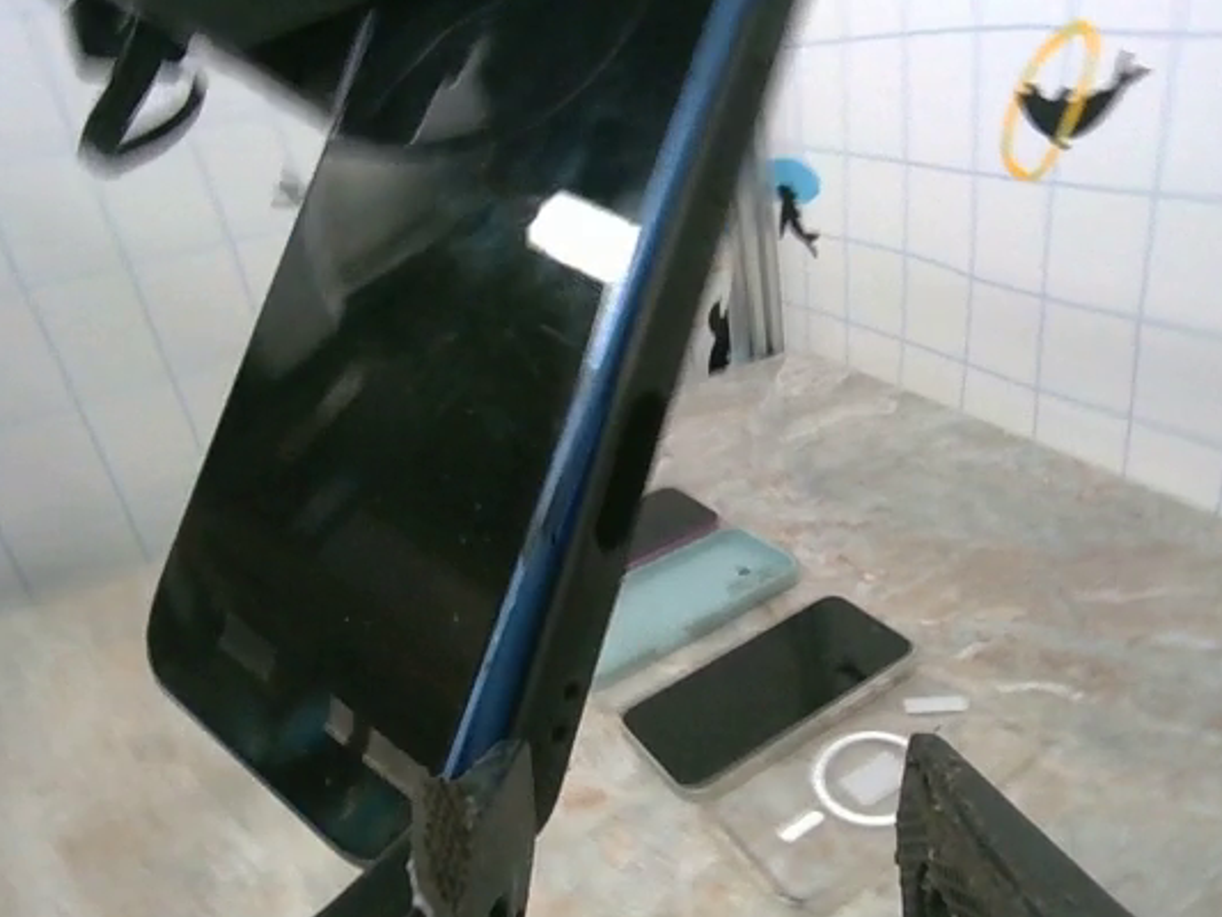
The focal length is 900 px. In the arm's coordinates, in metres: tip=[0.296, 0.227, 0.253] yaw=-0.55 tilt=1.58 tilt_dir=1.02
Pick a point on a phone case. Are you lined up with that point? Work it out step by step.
Phone case: at (649, 319)
Where the gripper would land if it went straight down: below the image
Gap right in the image ≈ -0.002 m
Gap up in the image ≈ 0.022 m
Image right, in the arm's axes = (cos(yaw), sin(yaw)) = (cos(-0.55), sin(-0.55)) = (0.853, -0.523)
Image up, in the arm's axes = (-sin(yaw), cos(yaw)) = (0.523, 0.853)
Move = gap right × image right + gap up × image up = -0.002 × (0.853, -0.523) + 0.022 × (0.523, 0.853) = (0.010, 0.020) m
New position = tip + move = (0.296, 0.227) + (0.010, 0.020) = (0.306, 0.247) m
Length of the move = √(0.010² + 0.020²) = 0.022 m
Lined up (within 0.02 m)? 0.022 ≥ 0.02, so no
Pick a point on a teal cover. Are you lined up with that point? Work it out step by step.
Teal cover: at (705, 597)
Where the gripper would land if it went straight down: below the image
Gap right in the image ≈ -0.036 m
Gap up in the image ≈ 0.379 m
Image right, in the arm's axes = (cos(yaw), sin(yaw)) = (cos(-0.55), sin(-0.55)) = (0.853, -0.523)
Image up, in the arm's axes = (-sin(yaw), cos(yaw)) = (0.523, 0.853)
Move = gap right × image right + gap up × image up = -0.036 × (0.853, -0.523) + 0.379 × (0.523, 0.853) = (0.168, 0.342) m
New position = tip + move = (0.296, 0.227) + (0.168, 0.342) = (0.464, 0.569) m
Length of the move = √(0.168² + 0.342²) = 0.381 m
Lined up (within 0.02 m)? 0.381 ≥ 0.02, so no
